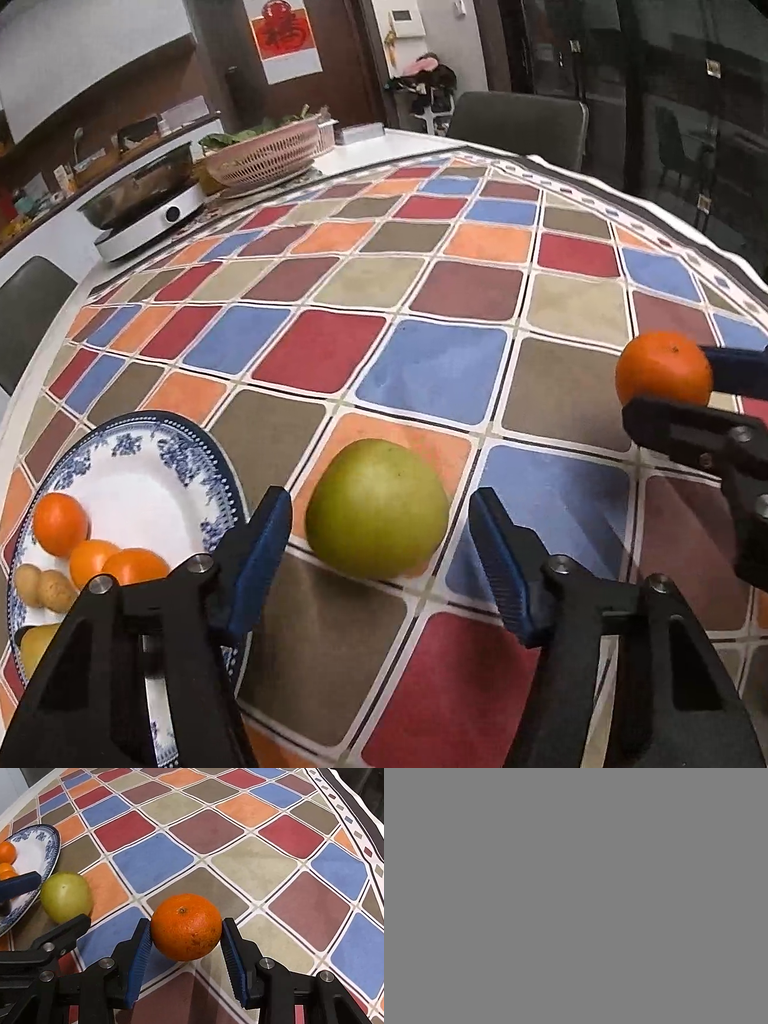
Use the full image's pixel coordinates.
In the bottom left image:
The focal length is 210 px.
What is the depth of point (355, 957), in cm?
12.4
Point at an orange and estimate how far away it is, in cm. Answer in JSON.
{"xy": [187, 926], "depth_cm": 10.1}
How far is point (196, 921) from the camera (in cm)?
10.2
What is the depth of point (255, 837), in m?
0.232
